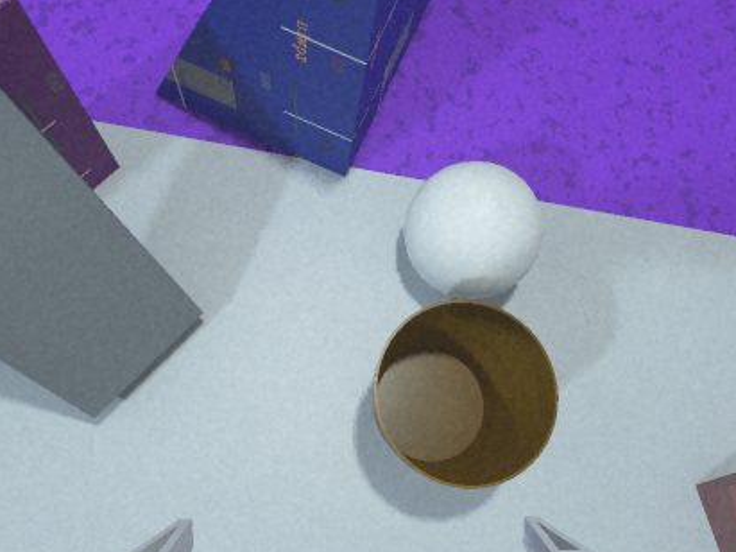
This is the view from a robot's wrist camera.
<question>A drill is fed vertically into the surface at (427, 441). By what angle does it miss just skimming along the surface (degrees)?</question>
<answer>90</answer>
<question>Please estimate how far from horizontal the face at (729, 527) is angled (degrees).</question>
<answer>90</answer>
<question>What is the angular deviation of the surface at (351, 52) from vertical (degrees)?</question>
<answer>0</answer>
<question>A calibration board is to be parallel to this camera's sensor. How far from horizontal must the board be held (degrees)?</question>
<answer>18</answer>
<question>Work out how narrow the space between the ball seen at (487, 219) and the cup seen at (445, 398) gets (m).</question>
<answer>0.014</answer>
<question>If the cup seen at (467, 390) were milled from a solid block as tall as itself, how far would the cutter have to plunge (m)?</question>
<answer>0.058</answer>
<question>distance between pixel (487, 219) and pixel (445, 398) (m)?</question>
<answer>0.081</answer>
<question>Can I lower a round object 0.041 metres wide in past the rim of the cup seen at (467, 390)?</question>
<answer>Yep.</answer>
